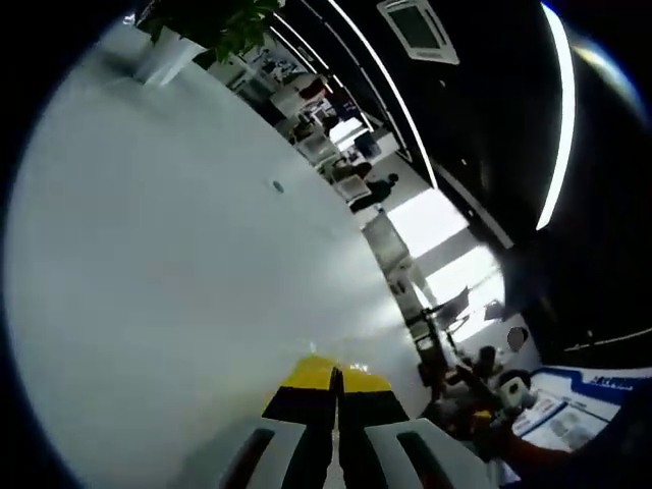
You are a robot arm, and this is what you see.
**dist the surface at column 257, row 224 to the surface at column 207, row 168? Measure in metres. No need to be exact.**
0.13 m.

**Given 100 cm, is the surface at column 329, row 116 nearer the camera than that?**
No.

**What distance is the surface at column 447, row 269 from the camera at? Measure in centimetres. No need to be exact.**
449 cm.

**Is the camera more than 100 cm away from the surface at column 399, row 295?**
Yes.

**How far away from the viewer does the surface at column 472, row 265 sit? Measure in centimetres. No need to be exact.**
422 cm.

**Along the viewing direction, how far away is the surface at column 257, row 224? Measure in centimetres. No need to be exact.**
33 cm.

